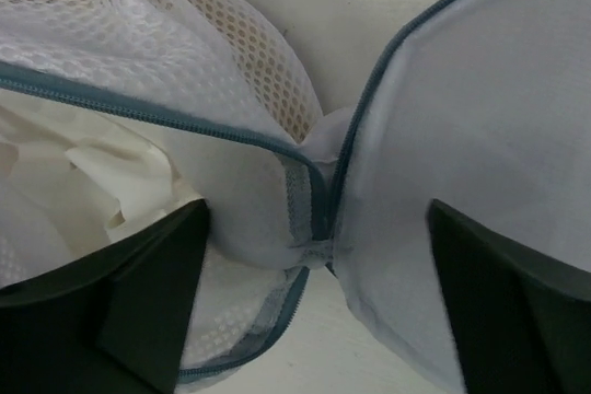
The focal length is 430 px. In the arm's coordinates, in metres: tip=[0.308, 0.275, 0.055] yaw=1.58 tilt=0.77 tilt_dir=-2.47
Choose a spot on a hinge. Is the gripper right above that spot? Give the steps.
Hinge: at (313, 194)
Where the gripper would land: (315, 197)
Error right in the image ≈ 0.003 m
Error up in the image ≈ 0.004 m
Image right, in the arm's axes = (cos(yaw), sin(yaw)) = (cos(1.58), sin(1.58)) = (-0.009, 1.000)
Image up, in the arm's axes = (-sin(yaw), cos(yaw)) = (-1.000, -0.009)
Move = error right × image right + error up × image up = 0.003 × (-0.009, 1.000) + 0.004 × (-1.000, -0.009) = (-0.004, 0.003) m
New position = tip + move = (0.308, 0.275) + (-0.004, 0.003) = (0.304, 0.278) m
Length of the move = √((-0.004)² + 0.003²) = 0.005 m
Lined up (within 0.02 m)? 0.005 < 0.02, so yes
